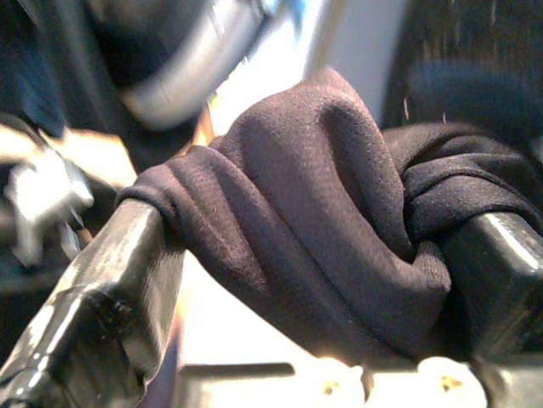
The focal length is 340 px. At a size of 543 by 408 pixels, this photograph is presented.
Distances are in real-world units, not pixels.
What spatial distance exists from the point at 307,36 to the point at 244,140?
0.648ft

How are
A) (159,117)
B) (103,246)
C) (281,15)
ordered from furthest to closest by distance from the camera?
(159,117) > (281,15) > (103,246)

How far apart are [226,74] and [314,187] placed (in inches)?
9.30

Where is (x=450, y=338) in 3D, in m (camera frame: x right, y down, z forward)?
(0.036, 0.028, 0.069)

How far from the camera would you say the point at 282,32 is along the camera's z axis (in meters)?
0.26

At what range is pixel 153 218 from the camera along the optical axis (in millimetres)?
68

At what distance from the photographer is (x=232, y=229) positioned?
0.08 m

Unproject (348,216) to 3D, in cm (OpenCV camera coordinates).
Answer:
(1.6, 0.3, 7.3)

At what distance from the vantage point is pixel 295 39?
26.1 centimetres

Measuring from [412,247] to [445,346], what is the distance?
0.80 inches

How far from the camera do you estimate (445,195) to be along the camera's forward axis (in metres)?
0.07

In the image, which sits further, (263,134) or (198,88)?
(198,88)

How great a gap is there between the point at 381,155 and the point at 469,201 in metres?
0.02

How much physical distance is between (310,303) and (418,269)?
24 millimetres

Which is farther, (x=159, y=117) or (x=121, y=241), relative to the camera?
(x=159, y=117)

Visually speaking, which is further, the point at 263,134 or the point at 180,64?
the point at 180,64

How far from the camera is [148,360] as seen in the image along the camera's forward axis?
0.209 ft

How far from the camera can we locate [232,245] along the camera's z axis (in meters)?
0.08

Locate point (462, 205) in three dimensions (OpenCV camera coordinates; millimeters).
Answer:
(40, 1, 72)

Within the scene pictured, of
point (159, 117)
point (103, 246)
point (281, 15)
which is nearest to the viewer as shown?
point (103, 246)

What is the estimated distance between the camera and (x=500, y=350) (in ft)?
0.20

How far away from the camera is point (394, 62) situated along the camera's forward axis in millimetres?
275

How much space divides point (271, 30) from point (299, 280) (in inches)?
9.28
